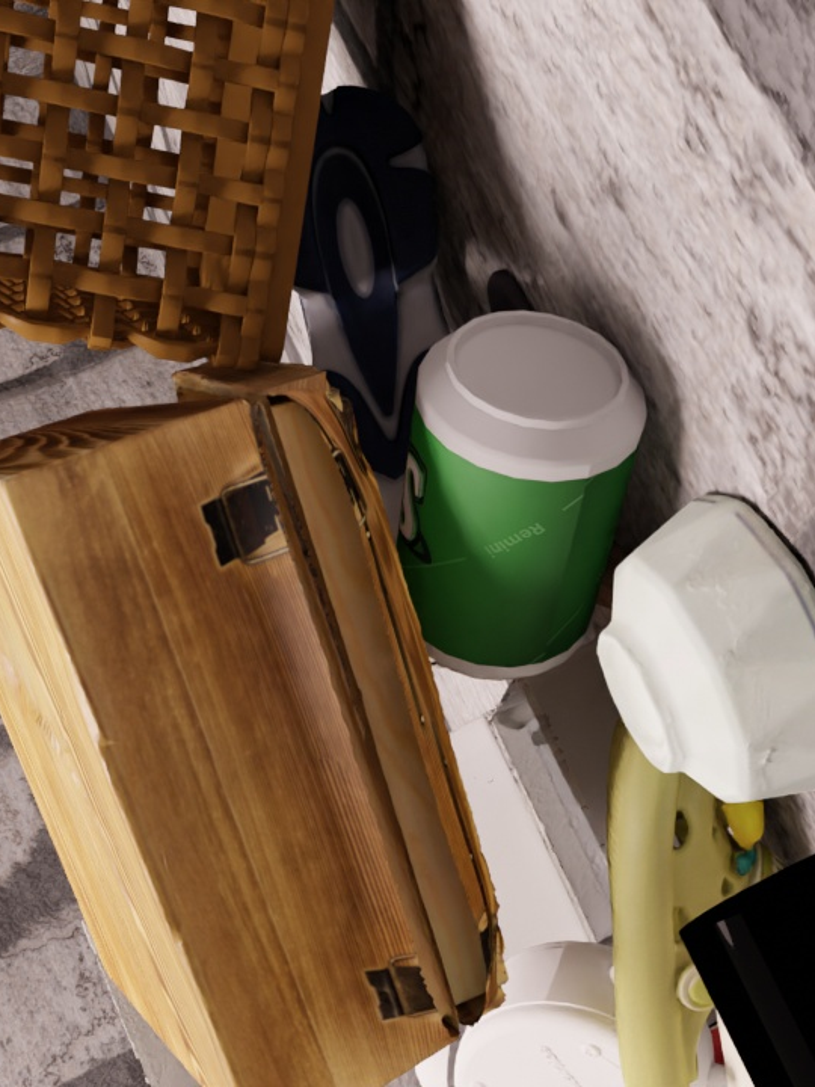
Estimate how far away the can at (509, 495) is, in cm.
55.8
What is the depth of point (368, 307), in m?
0.694
